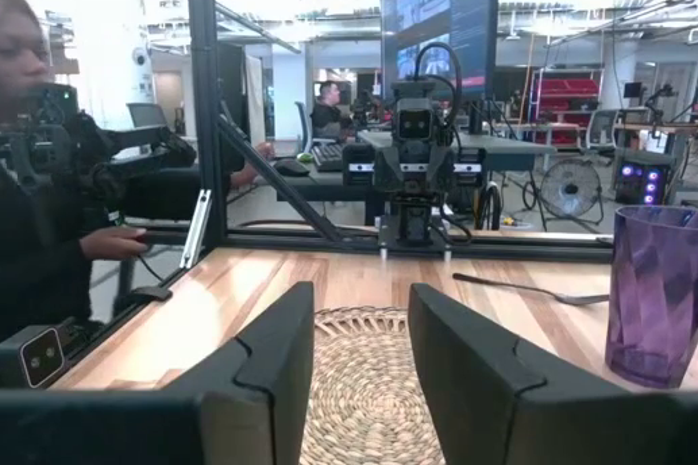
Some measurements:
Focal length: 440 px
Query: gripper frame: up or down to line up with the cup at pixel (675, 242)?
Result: Down
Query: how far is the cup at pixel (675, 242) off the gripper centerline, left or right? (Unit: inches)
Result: Right 11.0 in
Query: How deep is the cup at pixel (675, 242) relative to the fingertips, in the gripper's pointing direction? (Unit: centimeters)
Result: 23.2 cm
